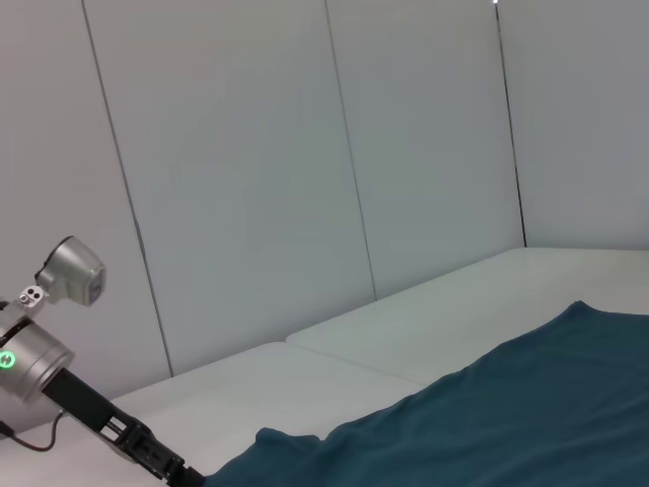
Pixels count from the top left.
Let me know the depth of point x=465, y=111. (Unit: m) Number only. 1.215
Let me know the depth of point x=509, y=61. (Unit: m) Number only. 1.239
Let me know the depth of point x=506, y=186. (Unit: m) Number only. 1.283
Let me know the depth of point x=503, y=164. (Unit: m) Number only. 1.275
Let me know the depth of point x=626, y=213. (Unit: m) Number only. 1.116
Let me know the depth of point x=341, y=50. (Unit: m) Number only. 1.063
